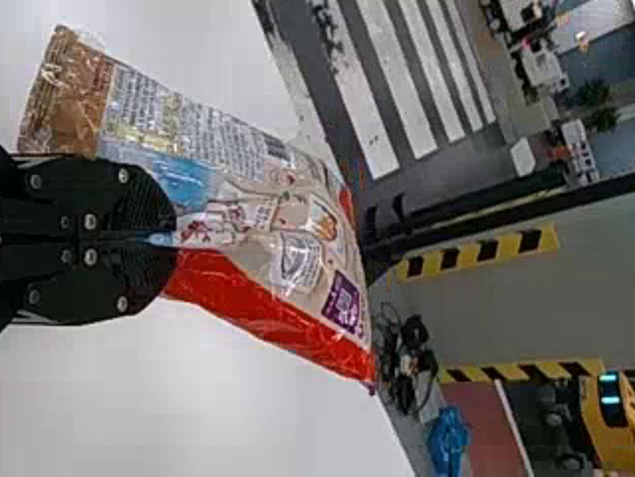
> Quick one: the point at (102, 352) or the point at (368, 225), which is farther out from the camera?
Probably the point at (368, 225).
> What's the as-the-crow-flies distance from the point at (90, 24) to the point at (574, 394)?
Straight line: 4.79 m.
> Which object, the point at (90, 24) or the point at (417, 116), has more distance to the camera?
Farther: the point at (417, 116)
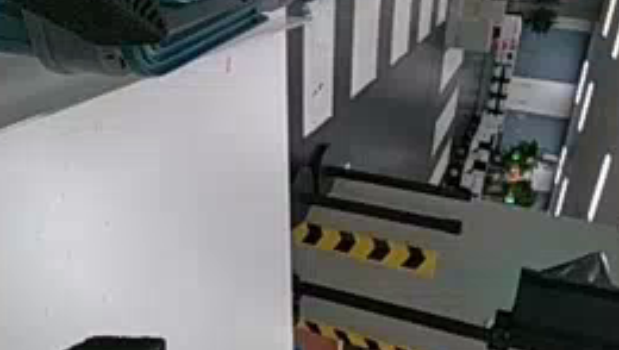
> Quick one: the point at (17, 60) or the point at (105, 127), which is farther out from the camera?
Probably the point at (105, 127).
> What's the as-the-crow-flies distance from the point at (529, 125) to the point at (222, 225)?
Straight line: 15.63 m.
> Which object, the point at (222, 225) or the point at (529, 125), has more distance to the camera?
Farther: the point at (529, 125)
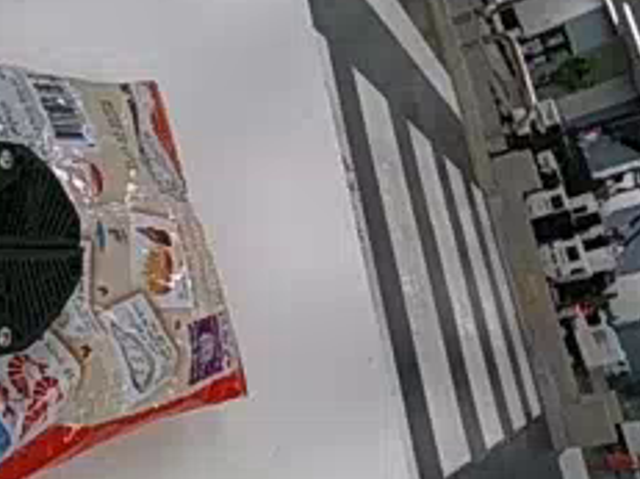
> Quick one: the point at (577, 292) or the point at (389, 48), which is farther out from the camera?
Probably the point at (577, 292).
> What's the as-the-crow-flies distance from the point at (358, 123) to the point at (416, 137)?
Straight line: 1.30 m.
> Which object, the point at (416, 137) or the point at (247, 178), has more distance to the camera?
Farther: the point at (416, 137)
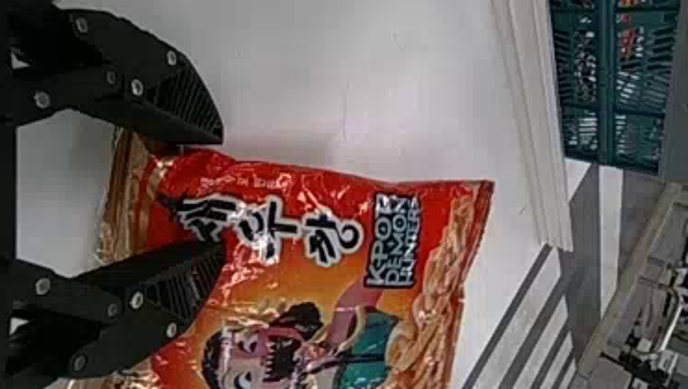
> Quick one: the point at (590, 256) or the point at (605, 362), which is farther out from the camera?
Probably the point at (605, 362).
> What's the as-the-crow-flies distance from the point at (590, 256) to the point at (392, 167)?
Straight line: 4.58 m.
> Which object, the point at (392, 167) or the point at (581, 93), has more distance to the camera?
Farther: the point at (581, 93)
